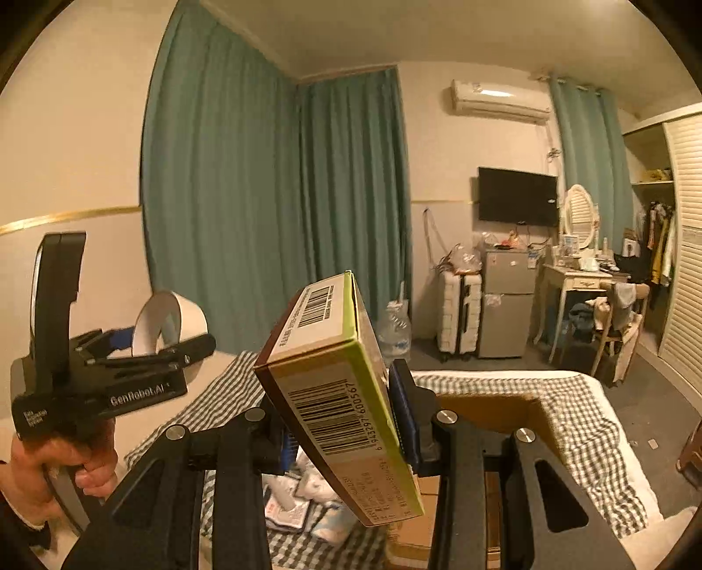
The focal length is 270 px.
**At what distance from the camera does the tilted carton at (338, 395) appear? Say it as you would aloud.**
Seven centimetres.

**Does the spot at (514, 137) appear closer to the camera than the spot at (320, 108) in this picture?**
Yes.

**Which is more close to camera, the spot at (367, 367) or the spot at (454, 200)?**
The spot at (367, 367).

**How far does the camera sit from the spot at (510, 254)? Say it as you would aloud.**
One hundred fifty-seven centimetres.

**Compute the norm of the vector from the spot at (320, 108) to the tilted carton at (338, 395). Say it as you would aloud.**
Two hundred fifty-five centimetres.

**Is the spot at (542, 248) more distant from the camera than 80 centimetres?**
Yes.

